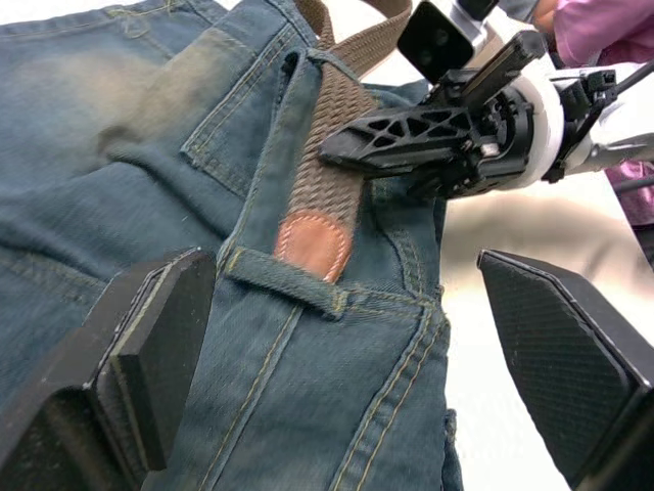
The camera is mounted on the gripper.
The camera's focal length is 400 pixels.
* **the spot at pixel (640, 152) distance from lens:** 22 cm
* **the spot at pixel (349, 364) distance from lens:** 17 cm
* **the spot at pixel (621, 93) distance from lens:** 22 cm
* **the spot at pixel (78, 129) distance from lens:** 23 cm
* **the spot at pixel (274, 153) distance from lens:** 20 cm
* **the spot at pixel (251, 18) distance from lens:** 27 cm
